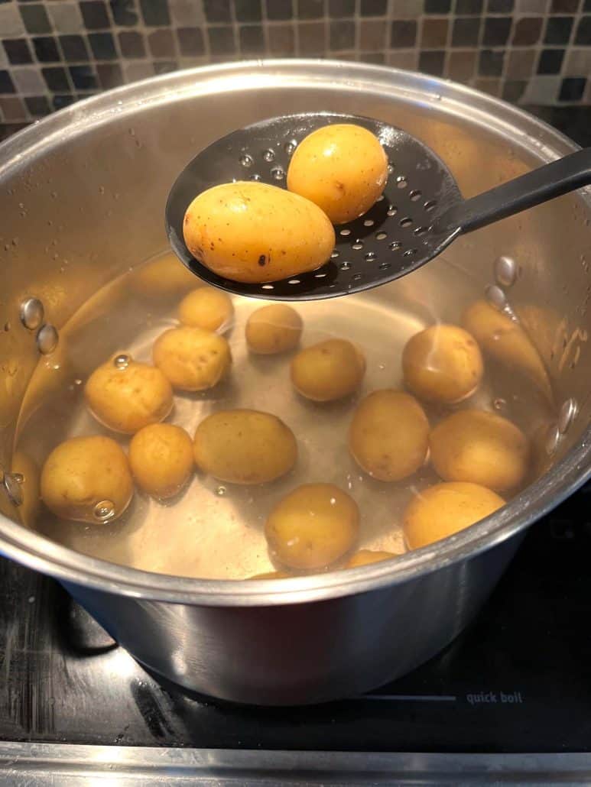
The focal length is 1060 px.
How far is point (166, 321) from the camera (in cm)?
55.8
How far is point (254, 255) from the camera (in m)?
0.404
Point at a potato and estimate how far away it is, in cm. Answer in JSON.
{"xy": [257, 231], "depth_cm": 40.0}
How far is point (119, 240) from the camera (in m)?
0.539
